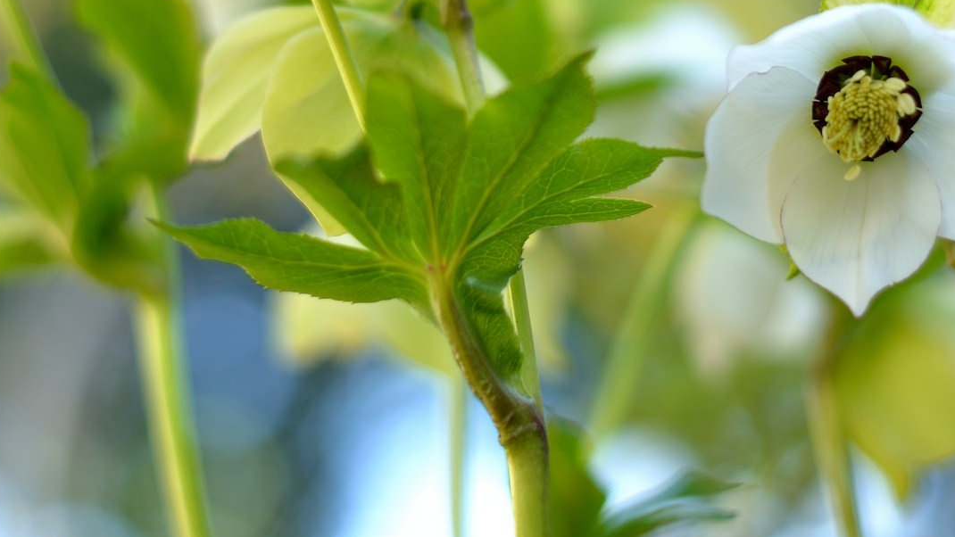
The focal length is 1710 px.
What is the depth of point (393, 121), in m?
0.28
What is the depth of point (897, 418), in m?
0.43
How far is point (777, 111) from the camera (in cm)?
32.4
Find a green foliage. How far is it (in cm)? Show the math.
Location: (459, 191)
Opposite edges: (195, 250), (660, 151)
Span in the image = √((660 − 195)² + (250 − 151)²) = 475 px
True span ≈ 8.0 cm
Depth = focal length × true span / span in the image = 1710 × 8.0 / 475 = 28.8 cm
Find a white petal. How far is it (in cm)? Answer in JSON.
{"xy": [872, 38], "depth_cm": 31.7}
